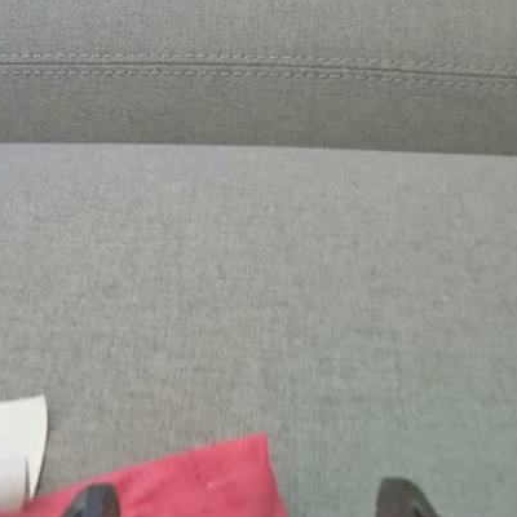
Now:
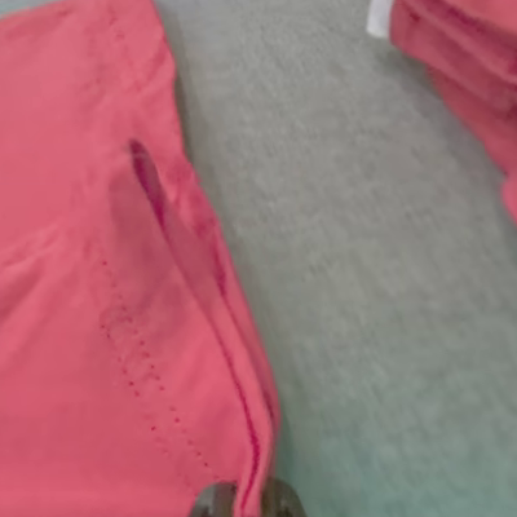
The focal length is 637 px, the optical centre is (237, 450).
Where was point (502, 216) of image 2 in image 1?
out of view
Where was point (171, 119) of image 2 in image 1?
out of view
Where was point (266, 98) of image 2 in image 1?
out of view
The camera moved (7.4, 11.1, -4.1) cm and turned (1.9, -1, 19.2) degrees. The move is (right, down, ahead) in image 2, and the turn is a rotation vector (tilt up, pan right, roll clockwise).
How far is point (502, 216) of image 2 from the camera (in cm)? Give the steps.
Same point in image 1: out of view, so can't triangulate
Depth ~ 13.0 cm
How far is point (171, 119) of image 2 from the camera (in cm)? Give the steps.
Same point in image 1: out of view, so can't triangulate
Depth ~ 15.7 cm
